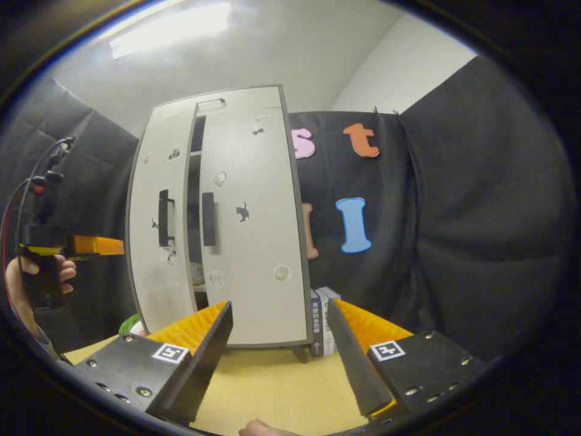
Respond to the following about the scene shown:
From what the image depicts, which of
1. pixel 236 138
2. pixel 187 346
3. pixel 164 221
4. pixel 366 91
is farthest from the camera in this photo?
pixel 366 91

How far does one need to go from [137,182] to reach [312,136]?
97.9 centimetres

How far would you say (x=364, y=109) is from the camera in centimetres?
148.5

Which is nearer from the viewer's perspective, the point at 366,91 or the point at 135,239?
the point at 135,239

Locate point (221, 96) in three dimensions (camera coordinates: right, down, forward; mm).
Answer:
(-236, -493, 529)

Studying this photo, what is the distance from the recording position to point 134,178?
43.3 cm

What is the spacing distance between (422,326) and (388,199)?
2.942 feet

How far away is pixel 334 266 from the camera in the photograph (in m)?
0.969

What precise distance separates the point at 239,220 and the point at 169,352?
0.411m

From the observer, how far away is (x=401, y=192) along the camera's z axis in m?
0.968

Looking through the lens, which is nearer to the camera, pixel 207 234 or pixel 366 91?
pixel 207 234

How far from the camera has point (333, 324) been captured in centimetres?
12.4

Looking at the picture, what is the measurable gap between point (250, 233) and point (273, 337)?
0.316 metres

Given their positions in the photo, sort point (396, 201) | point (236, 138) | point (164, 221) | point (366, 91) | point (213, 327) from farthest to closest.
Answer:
point (366, 91) → point (396, 201) → point (236, 138) → point (164, 221) → point (213, 327)

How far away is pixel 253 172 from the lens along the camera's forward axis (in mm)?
476

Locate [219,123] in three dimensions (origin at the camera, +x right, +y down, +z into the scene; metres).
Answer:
(-0.211, -0.331, 0.502)

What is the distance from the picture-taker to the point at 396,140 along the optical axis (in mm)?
1015

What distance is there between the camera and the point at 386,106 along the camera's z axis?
1.177 metres

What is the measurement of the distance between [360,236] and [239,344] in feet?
2.669

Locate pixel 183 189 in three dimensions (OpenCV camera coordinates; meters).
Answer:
(-0.274, -0.086, 0.437)

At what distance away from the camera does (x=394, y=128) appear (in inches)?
40.52

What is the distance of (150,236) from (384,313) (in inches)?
49.36
